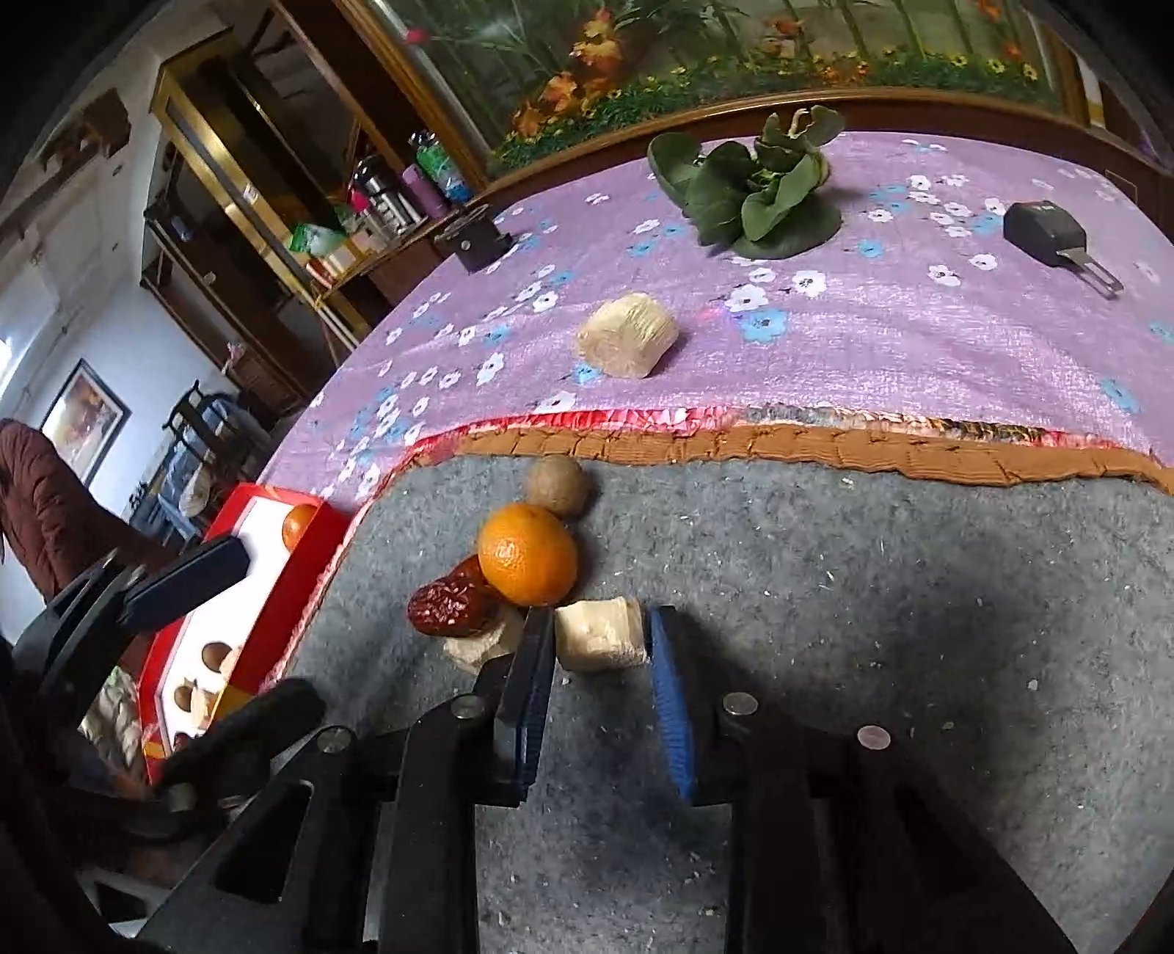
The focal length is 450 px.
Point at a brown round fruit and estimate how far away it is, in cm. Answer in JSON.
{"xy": [556, 481], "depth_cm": 15.2}
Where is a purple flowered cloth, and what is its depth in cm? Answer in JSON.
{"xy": [915, 312], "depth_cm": 15.1}
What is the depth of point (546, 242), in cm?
40.5
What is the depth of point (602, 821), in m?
0.100
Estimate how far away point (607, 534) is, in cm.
15.3
